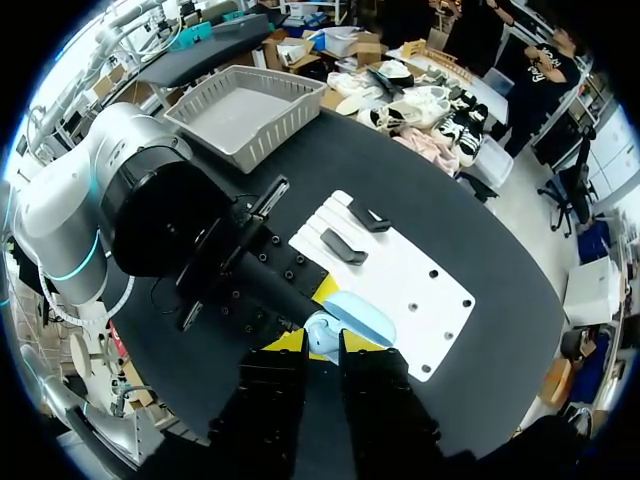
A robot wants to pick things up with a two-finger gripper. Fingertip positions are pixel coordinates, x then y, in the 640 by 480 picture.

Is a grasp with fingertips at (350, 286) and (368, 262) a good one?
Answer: No

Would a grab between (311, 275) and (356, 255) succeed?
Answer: No

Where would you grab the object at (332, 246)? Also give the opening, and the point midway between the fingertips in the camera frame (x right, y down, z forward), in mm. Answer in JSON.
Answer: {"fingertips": [[332, 262], [350, 240]], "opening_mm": 42, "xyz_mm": [24, 0, 295]}

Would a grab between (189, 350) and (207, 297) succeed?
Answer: No

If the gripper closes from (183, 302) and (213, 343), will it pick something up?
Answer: Yes

